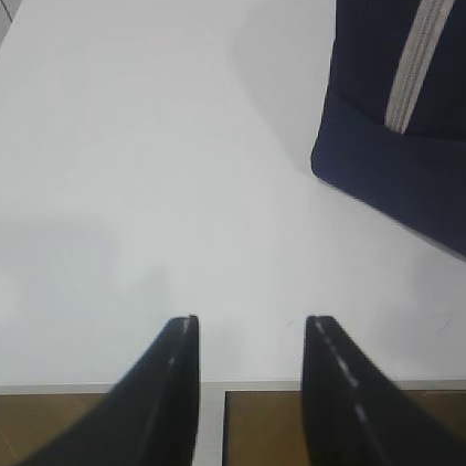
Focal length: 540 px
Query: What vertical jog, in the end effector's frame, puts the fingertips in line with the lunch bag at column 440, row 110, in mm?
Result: You'd move 29 millimeters up.
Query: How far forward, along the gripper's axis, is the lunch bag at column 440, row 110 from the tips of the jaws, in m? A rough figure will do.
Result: Roughly 0.16 meters ahead of the tips.
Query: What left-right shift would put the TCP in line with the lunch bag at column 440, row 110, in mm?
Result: Something like 90 millimeters to the right.
